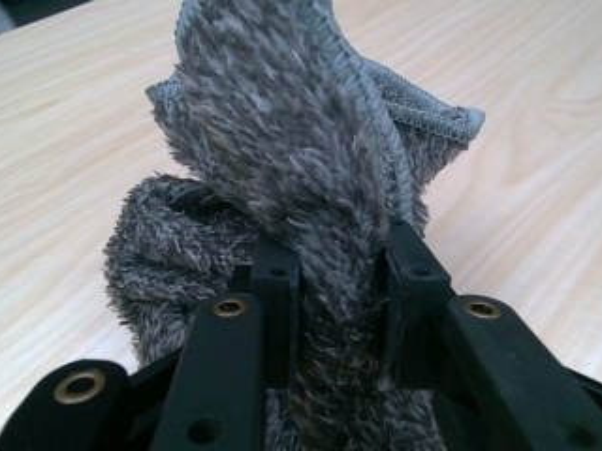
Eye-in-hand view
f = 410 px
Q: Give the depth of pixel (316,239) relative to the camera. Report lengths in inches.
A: 3.5 inches.
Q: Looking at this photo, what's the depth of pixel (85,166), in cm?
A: 23.7 centimeters.
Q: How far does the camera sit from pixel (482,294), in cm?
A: 18.7 centimeters.
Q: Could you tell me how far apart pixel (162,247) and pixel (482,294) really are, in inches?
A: 5.7 inches.
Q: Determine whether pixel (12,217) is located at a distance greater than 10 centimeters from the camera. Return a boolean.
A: True
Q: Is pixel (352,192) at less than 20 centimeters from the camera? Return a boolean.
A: True
